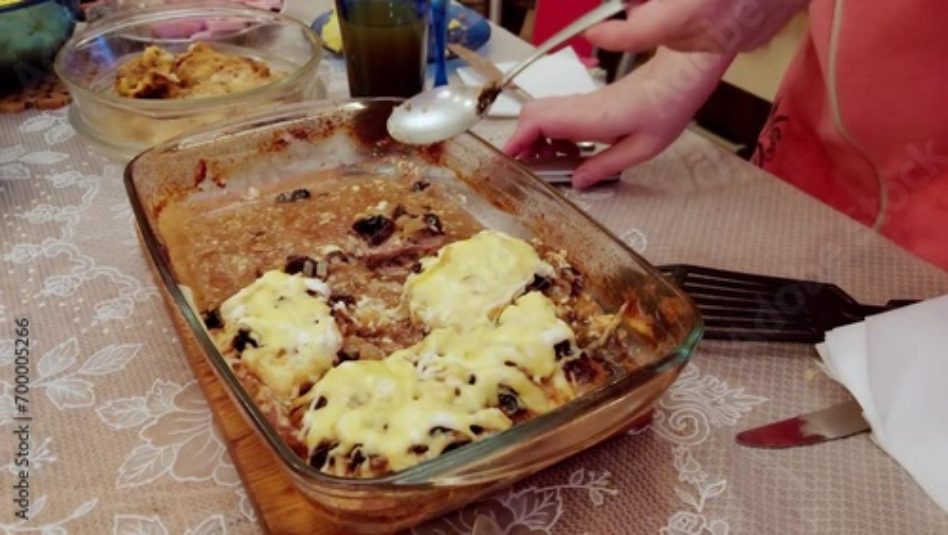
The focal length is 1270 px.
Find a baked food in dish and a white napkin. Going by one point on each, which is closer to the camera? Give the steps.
Baked food in dish: pixel (387, 315), depth ≈ 67.7 cm
White napkin: pixel (537, 80), depth ≈ 94.6 cm
Comparison: 67.7 < 94.6
Closer: baked food in dish
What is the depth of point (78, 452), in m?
0.64
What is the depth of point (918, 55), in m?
0.82
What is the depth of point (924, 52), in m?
0.82
